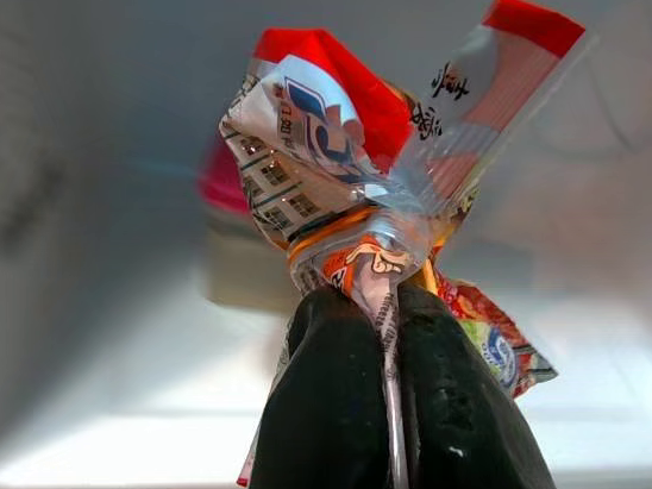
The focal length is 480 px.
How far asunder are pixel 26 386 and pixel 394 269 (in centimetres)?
15.8

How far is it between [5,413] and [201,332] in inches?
2.90

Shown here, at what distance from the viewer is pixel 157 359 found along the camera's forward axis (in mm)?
198

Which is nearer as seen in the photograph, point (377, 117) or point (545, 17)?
point (545, 17)

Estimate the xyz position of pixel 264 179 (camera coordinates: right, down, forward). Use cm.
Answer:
(-1.2, -1.3, 9.9)

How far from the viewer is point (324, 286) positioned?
0.282 ft

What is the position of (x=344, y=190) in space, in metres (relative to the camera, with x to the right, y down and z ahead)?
(0.004, -0.010, 0.094)

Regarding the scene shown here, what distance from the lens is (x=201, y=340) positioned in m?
0.207

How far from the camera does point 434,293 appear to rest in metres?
0.087

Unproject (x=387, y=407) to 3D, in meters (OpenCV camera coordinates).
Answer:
(0.008, 0.023, 0.066)

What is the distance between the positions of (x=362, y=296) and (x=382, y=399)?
2.1 cm

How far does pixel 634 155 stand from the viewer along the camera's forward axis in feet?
0.900

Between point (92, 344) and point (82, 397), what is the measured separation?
23mm

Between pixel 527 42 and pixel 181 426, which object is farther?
pixel 181 426

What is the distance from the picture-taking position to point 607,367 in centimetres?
25.1

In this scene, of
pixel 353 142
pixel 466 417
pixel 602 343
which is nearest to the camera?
pixel 466 417

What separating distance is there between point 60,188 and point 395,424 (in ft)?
0.685

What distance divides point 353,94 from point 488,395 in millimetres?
61

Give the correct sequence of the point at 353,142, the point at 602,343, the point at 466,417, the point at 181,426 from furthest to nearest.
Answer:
the point at 602,343
the point at 181,426
the point at 353,142
the point at 466,417

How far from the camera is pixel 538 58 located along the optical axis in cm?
7.6

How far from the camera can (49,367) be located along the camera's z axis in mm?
183

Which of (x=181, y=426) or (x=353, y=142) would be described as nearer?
(x=353, y=142)

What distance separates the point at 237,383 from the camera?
19.8 cm
